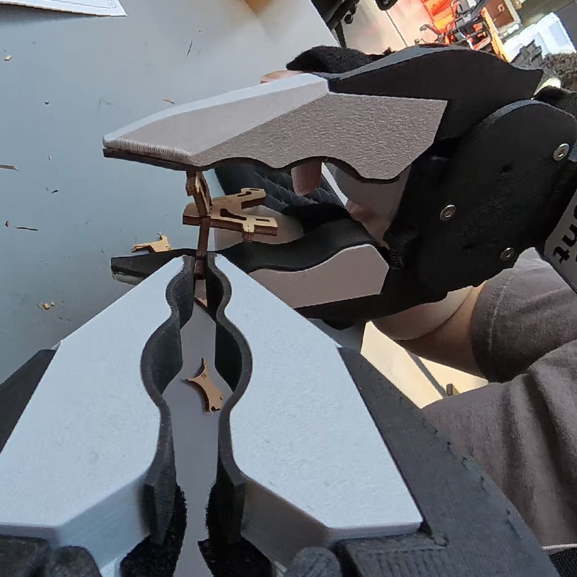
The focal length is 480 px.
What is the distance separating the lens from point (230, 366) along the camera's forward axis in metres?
0.104

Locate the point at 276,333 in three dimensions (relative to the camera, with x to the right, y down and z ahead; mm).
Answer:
(-3, 10, 101)

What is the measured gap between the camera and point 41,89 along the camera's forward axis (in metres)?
0.231

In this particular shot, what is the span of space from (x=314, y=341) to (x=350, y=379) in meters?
0.012

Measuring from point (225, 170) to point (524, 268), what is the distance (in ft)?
0.845

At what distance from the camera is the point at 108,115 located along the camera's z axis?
0.868ft

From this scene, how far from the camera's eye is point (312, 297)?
18.1 centimetres

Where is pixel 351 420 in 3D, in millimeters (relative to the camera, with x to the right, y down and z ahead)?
(10, 22, 82)

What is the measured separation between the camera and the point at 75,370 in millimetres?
84

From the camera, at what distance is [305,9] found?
654mm

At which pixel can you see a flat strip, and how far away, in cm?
(229, 217), 14.7 cm

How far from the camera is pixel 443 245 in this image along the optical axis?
189mm

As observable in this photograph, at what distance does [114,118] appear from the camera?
0.878 ft
